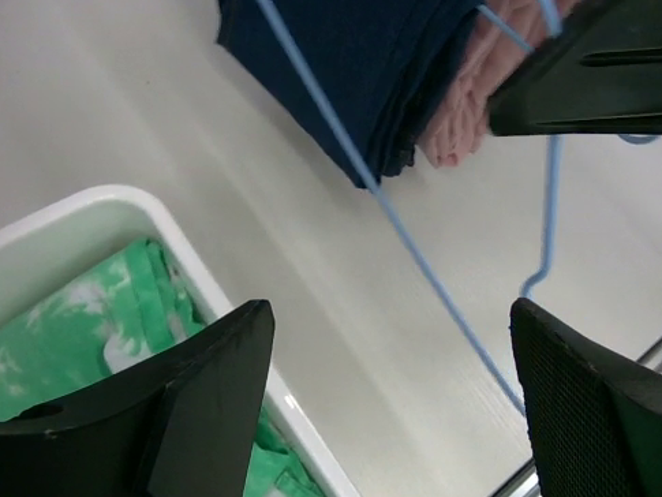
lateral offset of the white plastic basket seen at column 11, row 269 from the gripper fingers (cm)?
left: 25.0 centimetres
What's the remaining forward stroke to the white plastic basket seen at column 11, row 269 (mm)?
around 129 millimetres
